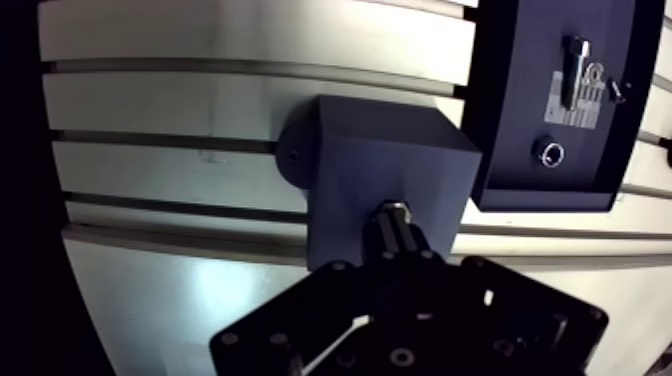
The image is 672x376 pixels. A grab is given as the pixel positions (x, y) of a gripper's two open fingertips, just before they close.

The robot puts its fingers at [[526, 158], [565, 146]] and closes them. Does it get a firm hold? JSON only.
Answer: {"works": true}

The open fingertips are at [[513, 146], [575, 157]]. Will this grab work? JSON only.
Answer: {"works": true}

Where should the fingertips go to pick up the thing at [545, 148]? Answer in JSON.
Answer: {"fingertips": [[514, 153], [575, 148]]}

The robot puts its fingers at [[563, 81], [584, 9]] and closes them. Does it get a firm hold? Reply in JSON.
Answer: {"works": false, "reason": "finger_hits_object"}

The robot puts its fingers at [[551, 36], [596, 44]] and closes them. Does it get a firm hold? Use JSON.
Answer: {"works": true}

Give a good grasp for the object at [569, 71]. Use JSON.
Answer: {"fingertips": [[553, 71], [588, 76]]}

